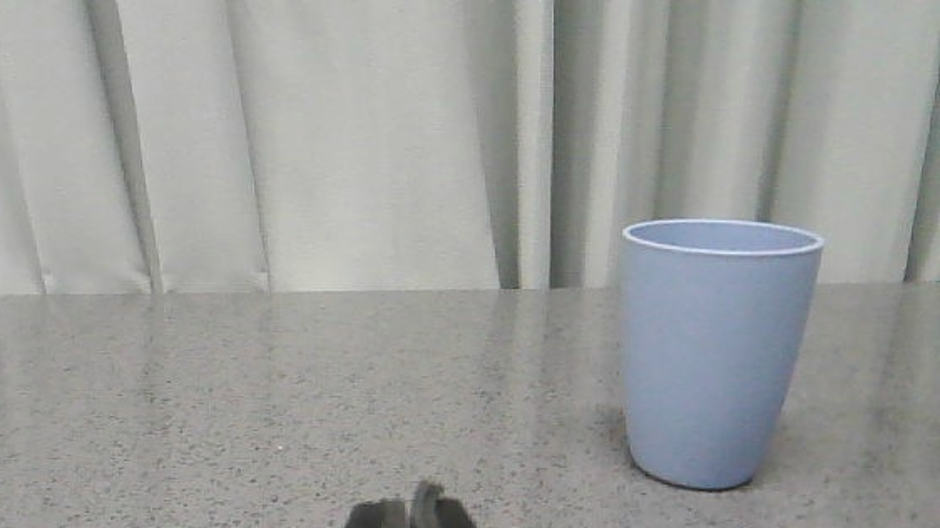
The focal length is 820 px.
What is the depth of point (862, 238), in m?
0.71
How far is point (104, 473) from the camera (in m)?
0.37
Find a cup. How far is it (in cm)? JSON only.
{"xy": [715, 291], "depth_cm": 31.3}
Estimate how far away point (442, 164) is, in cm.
65.6
